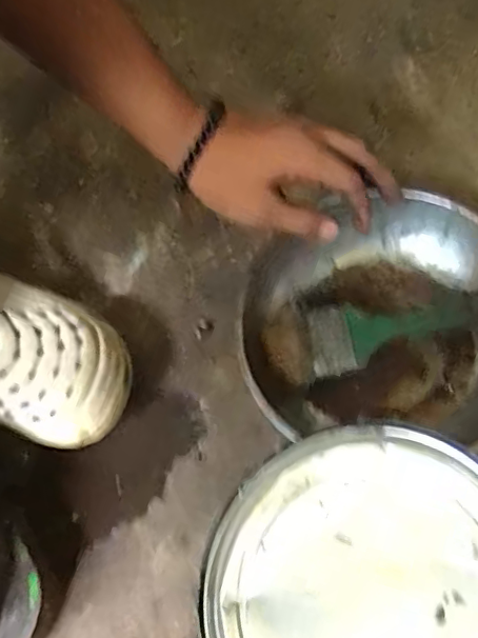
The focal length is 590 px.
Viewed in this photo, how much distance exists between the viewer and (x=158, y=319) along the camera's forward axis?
0.56 metres

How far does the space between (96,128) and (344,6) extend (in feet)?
1.14

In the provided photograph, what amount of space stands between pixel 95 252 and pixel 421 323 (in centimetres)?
32.2

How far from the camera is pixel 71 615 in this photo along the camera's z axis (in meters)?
0.45

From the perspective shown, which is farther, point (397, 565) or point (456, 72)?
point (456, 72)

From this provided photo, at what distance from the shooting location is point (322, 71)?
726 mm

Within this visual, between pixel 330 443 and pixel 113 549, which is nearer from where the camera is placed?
pixel 330 443

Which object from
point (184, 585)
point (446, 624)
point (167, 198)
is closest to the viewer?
point (446, 624)

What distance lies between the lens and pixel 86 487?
0.49m

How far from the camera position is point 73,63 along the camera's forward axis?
14.85 inches

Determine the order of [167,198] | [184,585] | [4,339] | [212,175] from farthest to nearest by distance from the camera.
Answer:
[167,198] → [4,339] → [184,585] → [212,175]

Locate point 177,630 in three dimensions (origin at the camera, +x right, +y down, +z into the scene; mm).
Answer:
(-48, 239, 435)

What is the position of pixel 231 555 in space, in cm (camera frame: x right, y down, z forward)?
(-0.4, 11.0, 26.4)

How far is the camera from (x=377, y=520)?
0.871ft

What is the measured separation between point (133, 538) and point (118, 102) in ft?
1.05

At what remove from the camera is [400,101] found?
0.67 metres

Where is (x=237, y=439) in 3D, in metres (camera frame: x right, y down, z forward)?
(-0.001, 0.105, 0.502)

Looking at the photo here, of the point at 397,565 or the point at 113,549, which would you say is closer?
the point at 397,565

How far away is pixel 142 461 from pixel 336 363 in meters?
0.18

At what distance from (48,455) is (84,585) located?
0.11m

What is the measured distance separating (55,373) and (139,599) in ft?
0.62

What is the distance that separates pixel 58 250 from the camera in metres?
0.61

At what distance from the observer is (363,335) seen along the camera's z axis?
50.5cm
